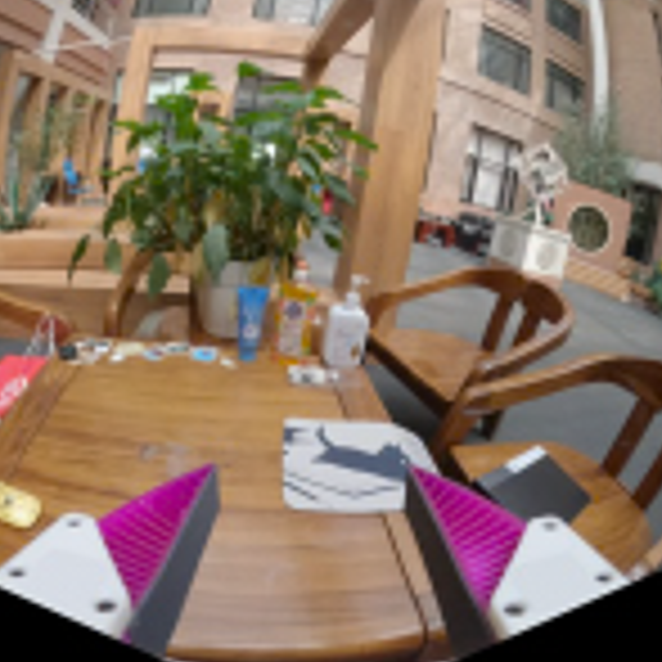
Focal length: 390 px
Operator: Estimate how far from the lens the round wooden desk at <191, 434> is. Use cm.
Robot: The round wooden desk at <191, 434> sits about 56.8 centimetres away.
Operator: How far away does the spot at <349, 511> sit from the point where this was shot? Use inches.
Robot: About 18.9 inches from the camera.
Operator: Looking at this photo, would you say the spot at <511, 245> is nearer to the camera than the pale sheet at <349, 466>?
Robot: No.
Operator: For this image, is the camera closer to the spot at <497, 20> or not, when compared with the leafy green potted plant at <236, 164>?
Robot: No.
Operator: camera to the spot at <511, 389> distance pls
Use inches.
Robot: I'd estimate 35.8 inches.
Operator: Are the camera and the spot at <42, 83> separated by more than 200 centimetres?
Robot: Yes.
